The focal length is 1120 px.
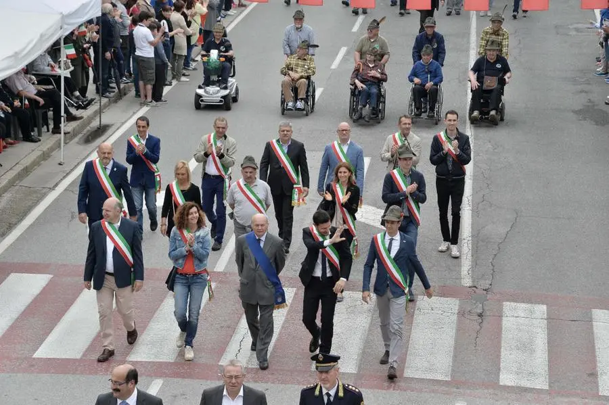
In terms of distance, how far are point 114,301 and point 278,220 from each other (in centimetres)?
272

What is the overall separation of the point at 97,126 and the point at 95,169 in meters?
7.51

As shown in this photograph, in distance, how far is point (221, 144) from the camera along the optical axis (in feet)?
51.7

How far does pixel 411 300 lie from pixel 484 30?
8.96 metres

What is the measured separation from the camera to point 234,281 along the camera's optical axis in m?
15.1

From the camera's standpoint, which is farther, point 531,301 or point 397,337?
point 531,301

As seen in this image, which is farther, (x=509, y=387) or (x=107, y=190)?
(x=107, y=190)

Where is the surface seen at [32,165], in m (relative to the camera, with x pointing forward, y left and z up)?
(19.62, 4.79, 0.65)

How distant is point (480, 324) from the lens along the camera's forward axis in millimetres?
13859

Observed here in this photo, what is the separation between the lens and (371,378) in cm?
1241

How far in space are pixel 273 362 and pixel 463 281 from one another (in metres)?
3.55

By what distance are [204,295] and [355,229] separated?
9.15 ft

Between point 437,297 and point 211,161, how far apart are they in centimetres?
374

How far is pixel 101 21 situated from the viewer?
23.1 m

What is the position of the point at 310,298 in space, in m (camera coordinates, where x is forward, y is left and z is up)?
(12.41, -0.06, -1.07)

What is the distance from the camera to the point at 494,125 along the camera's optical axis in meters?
22.1

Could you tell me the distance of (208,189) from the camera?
1594cm

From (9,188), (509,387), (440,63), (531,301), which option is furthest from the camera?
(440,63)

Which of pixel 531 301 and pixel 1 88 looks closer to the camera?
pixel 531 301

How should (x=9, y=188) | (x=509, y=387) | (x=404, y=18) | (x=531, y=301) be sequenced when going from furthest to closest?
(x=404, y=18)
(x=9, y=188)
(x=531, y=301)
(x=509, y=387)

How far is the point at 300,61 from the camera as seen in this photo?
2223 centimetres

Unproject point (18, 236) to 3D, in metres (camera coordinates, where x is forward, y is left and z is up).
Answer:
(16.69, 4.27, -0.51)

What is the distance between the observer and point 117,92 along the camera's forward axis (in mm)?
24031
